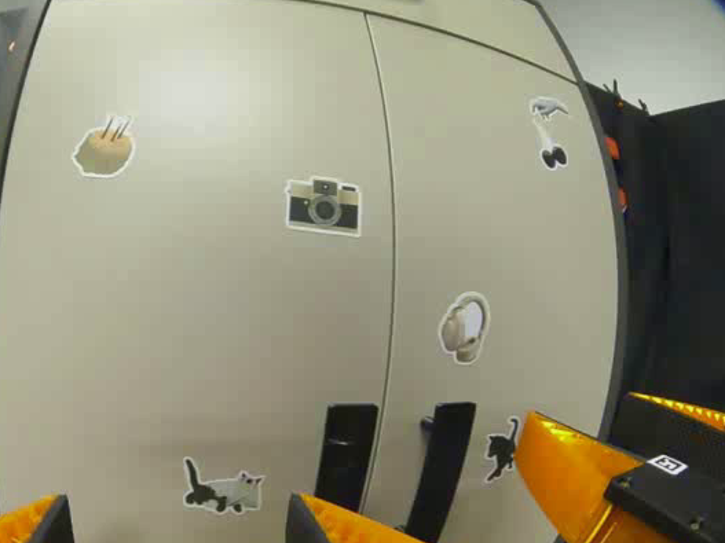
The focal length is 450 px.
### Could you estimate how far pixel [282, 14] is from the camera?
28.6 cm

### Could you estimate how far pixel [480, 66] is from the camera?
36.1 cm

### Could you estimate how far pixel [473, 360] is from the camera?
31.1 cm

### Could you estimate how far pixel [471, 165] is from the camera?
33.0 cm

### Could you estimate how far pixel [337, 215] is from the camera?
27.4 cm

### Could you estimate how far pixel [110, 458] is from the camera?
20.2 cm

